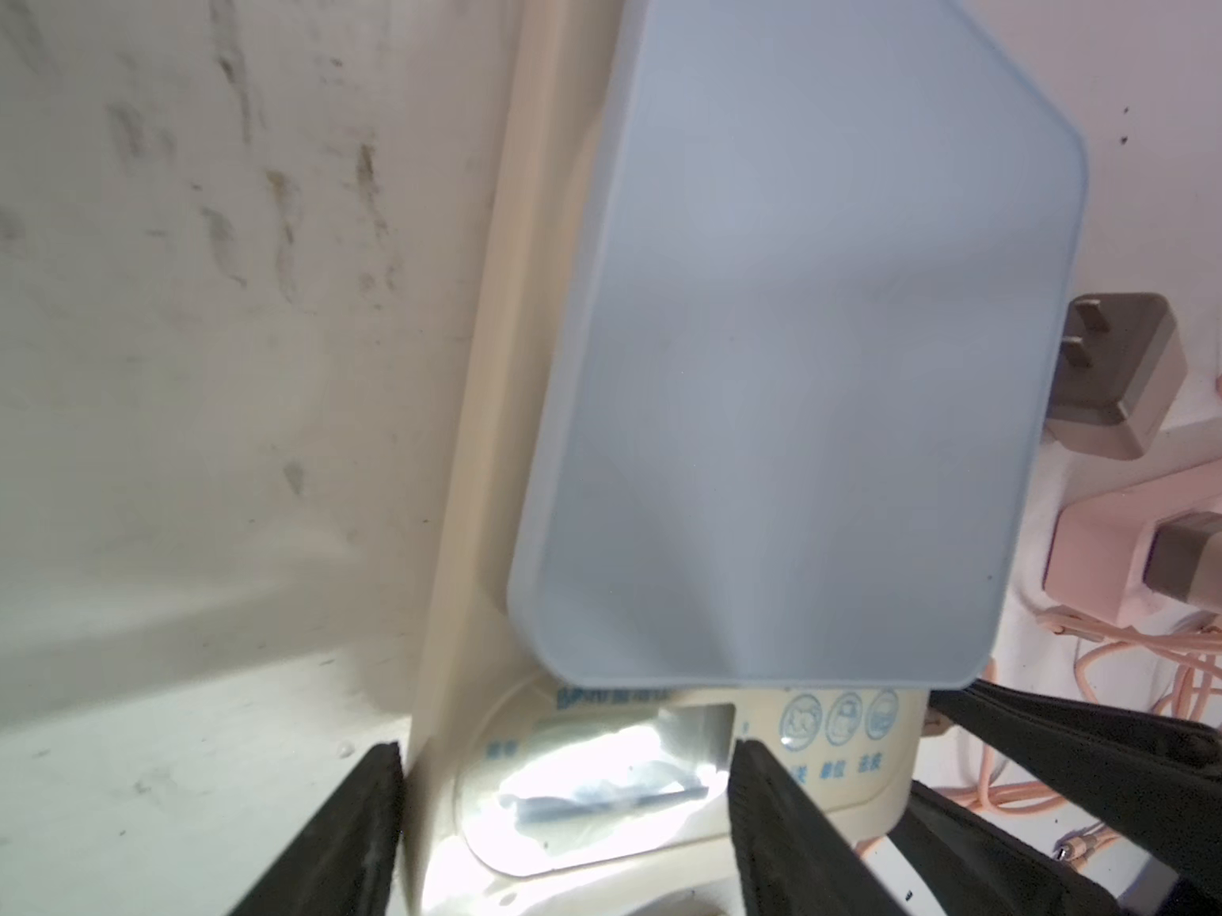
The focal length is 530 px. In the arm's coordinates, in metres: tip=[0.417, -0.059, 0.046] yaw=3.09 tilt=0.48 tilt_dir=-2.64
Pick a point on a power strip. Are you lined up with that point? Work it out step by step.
Power strip: at (1140, 528)
Where the gripper would land: (574, 769)
Gap right in the picture ≈ 0.247 m
Gap up in the picture ≈ 0.002 m
Picture right, in the arm's axes = (cos(yaw), sin(yaw)) = (cos(3.09), sin(3.09)) = (-0.999, 0.052)
Picture up, in the arm's axes = (-sin(yaw), cos(yaw)) = (-0.052, -0.999)
Move = gap right · picture right + gap up · picture up = 0.247 · (-0.999, 0.052) + 0.002 · (-0.052, -0.999) = (-0.247, 0.011) m
Goal = tip + move = (0.417, -0.059) + (-0.247, 0.011) = (0.170, -0.048) m
Distance to move = √((-0.247)² + 0.011²) = 0.247 m
Lined up (within 0.02 m)? 0.247 ≥ 0.02, so no
